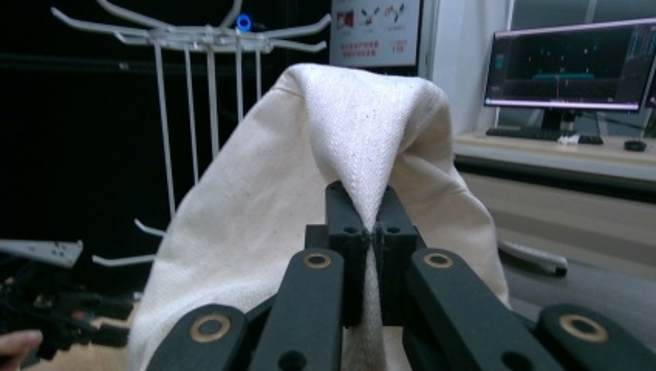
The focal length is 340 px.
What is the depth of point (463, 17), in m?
1.311
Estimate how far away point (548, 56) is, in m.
1.429
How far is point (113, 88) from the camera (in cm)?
115.3
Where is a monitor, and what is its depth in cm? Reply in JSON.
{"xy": [573, 67], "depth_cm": 137.8}
